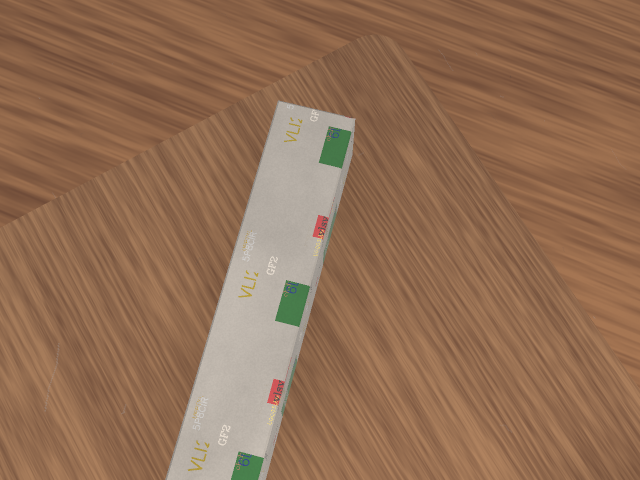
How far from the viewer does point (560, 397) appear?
1.580 feet

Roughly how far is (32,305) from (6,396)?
1.83 inches

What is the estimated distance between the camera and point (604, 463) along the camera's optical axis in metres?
0.47

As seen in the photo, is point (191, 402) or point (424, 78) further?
point (424, 78)

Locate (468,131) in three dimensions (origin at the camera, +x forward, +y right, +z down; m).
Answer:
(0.526, 0.079, -0.058)

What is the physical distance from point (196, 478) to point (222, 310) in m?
0.07

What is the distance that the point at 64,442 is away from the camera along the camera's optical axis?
474 mm

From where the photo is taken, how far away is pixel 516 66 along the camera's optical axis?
0.54 metres

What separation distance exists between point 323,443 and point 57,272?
160mm

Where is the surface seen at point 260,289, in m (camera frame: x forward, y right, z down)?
(0.450, -0.027, 0.023)

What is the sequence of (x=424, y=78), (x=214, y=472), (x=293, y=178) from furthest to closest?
(x=424, y=78), (x=293, y=178), (x=214, y=472)

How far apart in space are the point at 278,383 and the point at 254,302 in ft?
0.13

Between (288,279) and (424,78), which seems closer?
(288,279)

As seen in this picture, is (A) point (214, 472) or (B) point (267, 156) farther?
(B) point (267, 156)

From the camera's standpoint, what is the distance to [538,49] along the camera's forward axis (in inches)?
21.33

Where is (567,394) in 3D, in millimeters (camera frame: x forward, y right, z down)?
(482, 121, 76)

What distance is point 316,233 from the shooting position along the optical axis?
459 millimetres

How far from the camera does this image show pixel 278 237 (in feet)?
1.50

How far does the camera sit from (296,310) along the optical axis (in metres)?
0.45

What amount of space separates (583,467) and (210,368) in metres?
0.18

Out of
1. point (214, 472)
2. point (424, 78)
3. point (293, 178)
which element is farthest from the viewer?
point (424, 78)

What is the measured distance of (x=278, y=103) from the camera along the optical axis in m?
0.48

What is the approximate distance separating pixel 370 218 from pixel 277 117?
0.07 metres
